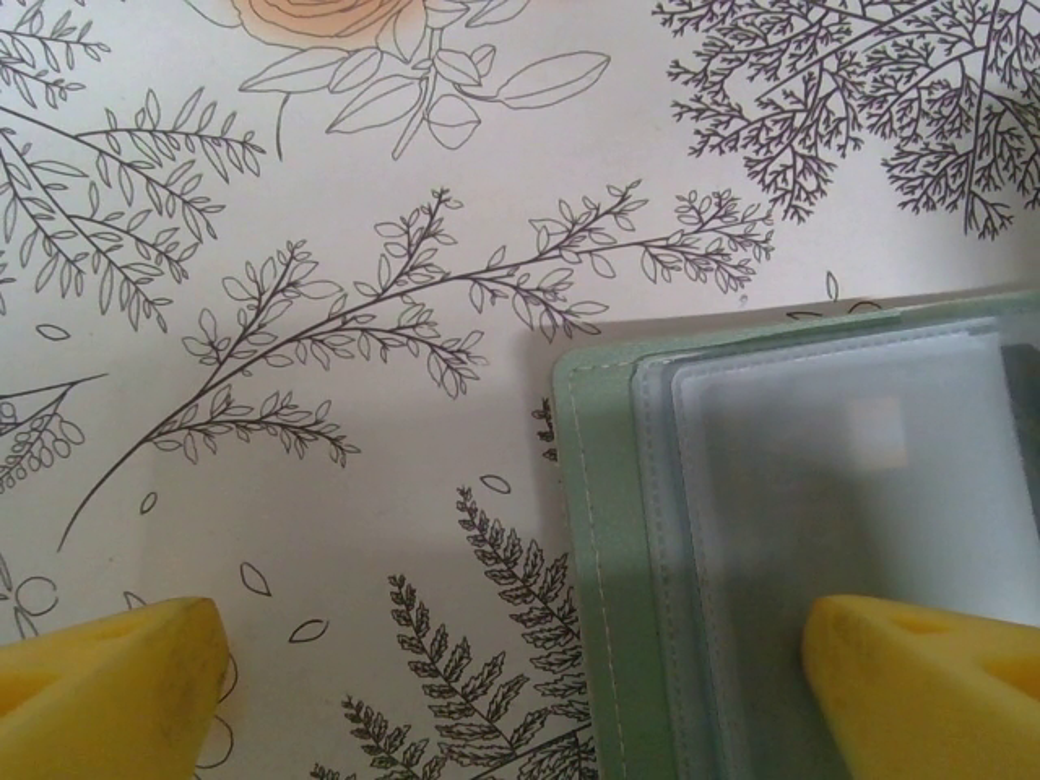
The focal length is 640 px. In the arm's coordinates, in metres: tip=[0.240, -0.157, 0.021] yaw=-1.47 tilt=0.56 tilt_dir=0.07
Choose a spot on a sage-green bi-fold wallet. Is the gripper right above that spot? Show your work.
Sage-green bi-fold wallet: at (756, 472)
Going straight down, the gripper lands at: (536, 607)
Offset right in the picture ≈ 0.035 m
Offset up in the picture ≈ 0.022 m
Picture right, in the arm's axes = (cos(yaw), sin(yaw)) = (cos(-1.47), sin(-1.47)) = (0.101, -0.995)
Picture up, in the arm's axes = (-sin(yaw), cos(yaw)) = (0.995, 0.101)
Move = offset right * picture right + offset up * picture up = 0.035 * (0.101, -0.995) + 0.022 * (0.995, 0.101) = (0.025, -0.033) m
Target = tip + move = (0.240, -0.157) + (0.025, -0.033) = (0.265, -0.190) m
Distance to move = sqrt(0.025^2 + (-0.033)^2) = 0.041 m
Lined up (within 0.02 m)? 0.041 >= 0.02, so no
